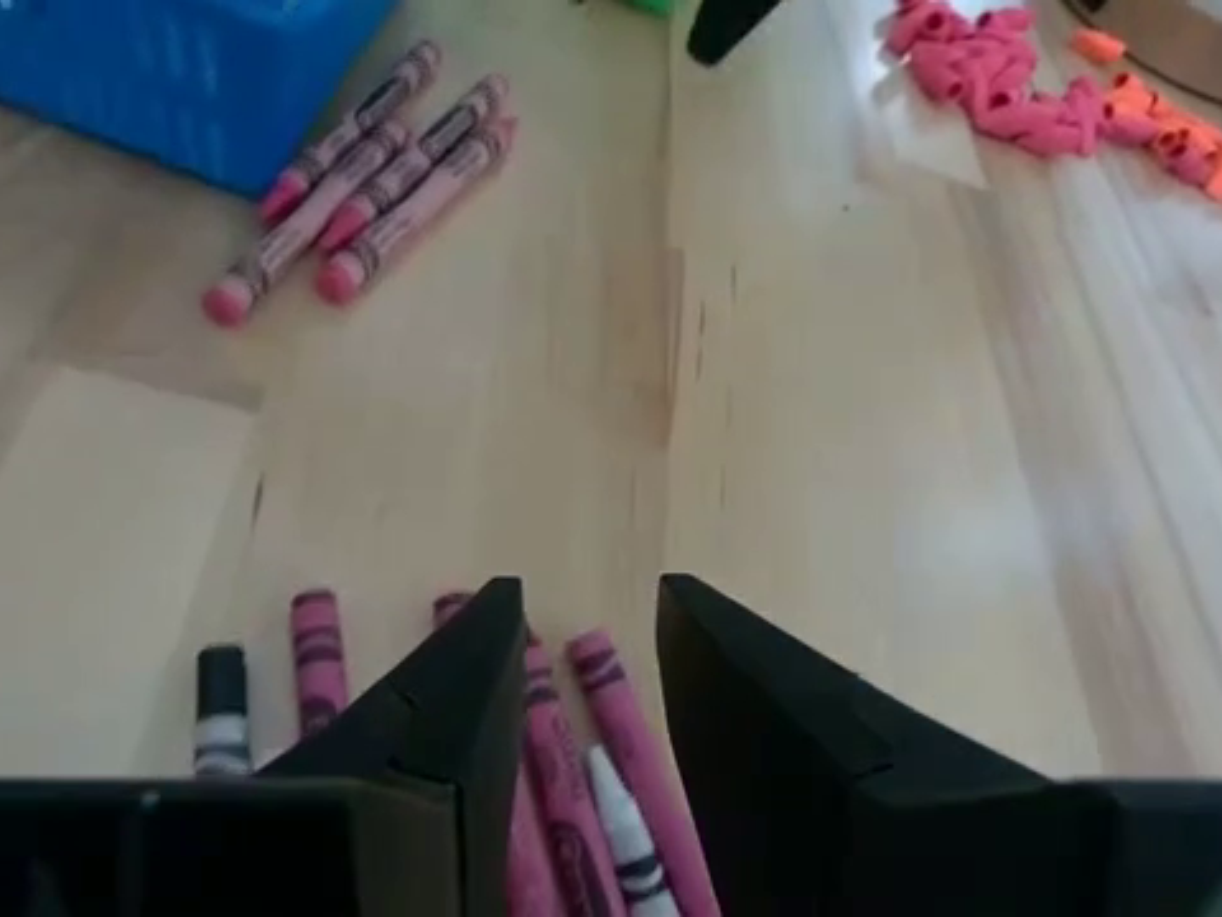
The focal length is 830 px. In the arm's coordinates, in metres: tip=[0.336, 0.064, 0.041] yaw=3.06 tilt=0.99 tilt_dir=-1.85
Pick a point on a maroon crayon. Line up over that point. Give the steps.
Maroon crayon: pixel (314, 610)
Where the gripper would land: (495, 724)
Gap right in the image ≈ -0.035 m
Gap up in the image ≈ 0.015 m
Image right, in the arm's axes = (cos(yaw), sin(yaw)) = (cos(3.06), sin(3.06)) = (-0.997, 0.082)
Image up, in the arm's axes = (-sin(yaw), cos(yaw)) = (-0.082, -0.997)
Move = gap right × image right + gap up × image up = -0.035 × (-0.997, 0.082) + 0.015 × (-0.082, -0.997) = (0.034, -0.018) m
Target = tip + move = (0.336, 0.064) + (0.034, -0.018) = (0.370, 0.046) m
Length of the move = √(0.034² + (-0.018)²) = 0.038 m
Lined up to begin with (within 0.02 m)? 0.038 ≥ 0.02, so no
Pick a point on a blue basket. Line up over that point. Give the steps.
Blue basket: pixel (197, 80)
Where the gripper would land: (495, 724)
Gap right in the image ≈ -0.077 m
Gap up in the image ≈ 0.117 m
Image right, in the arm's axes = (cos(yaw), sin(yaw)) = (cos(3.06), sin(3.06)) = (-0.997, 0.082)
Image up, in the arm's axes = (-sin(yaw), cos(yaw)) = (-0.082, -0.997)
Move = gap right × image right + gap up × image up = -0.077 × (-0.997, 0.082) + 0.117 × (-0.082, -0.997) = (0.067, -0.123) m
Target = tip + move = (0.336, 0.064) + (0.067, -0.123) = (0.403, -0.059) m
Length of the move = √(0.067² + (-0.123)²) = 0.140 m
Lined up to begin with (within 0.02 m)? 0.140 ≥ 0.02, so no
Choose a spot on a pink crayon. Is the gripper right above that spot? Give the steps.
Pink crayon: pixel (355, 266)
Where the gripper would land: (495, 724)
Gap right in the image ≈ -0.038 m
Gap up in the image ≈ 0.099 m
Image right, in the arm's axes = (cos(yaw), sin(yaw)) = (cos(3.06), sin(3.06)) = (-0.997, 0.082)
Image up, in the arm's axes = (-sin(yaw), cos(yaw)) = (-0.082, -0.997)
Move = gap right × image right + gap up × image up = -0.038 × (-0.997, 0.082) + 0.099 × (-0.082, -0.997) = (0.030, -0.102) m
Target = tip + move = (0.336, 0.064) + (0.030, -0.102) = (0.366, -0.038) m
Length of the move = √(0.030² + (-0.102)²) = 0.106 m
Lined up (within 0.02 m)? 0.106 ≥ 0.02, so no
